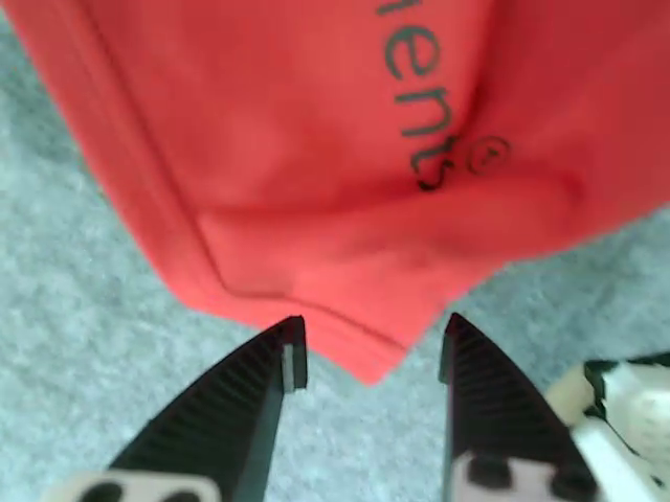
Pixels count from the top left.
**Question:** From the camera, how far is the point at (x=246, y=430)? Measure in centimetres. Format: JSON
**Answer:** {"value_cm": 9.0}

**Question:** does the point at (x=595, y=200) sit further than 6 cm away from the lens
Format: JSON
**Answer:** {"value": true}

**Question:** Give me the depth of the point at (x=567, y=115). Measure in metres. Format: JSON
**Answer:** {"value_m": 0.134}

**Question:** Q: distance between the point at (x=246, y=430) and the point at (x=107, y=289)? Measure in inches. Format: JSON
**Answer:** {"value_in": 3.0}

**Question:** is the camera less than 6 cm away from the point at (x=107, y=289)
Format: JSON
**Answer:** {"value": false}

